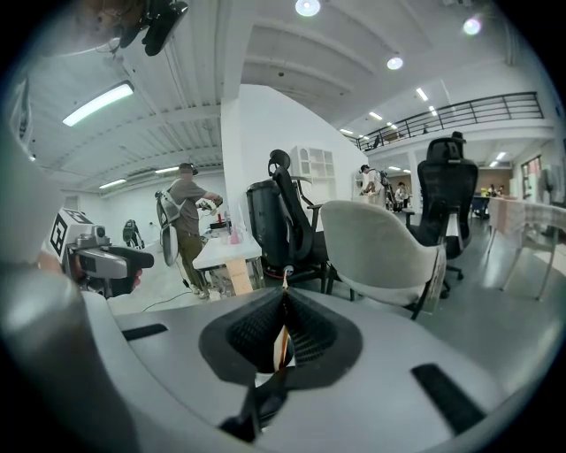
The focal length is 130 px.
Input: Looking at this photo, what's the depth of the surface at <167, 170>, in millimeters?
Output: 2916 millimeters.
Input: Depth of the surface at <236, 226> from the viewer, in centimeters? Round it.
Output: 163 centimeters.
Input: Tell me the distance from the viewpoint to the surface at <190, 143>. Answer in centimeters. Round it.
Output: 256 centimeters.
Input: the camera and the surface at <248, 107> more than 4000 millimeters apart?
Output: Nope.
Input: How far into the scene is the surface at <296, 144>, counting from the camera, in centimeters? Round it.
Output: 250 centimeters.
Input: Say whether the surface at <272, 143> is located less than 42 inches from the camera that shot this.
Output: Nope.
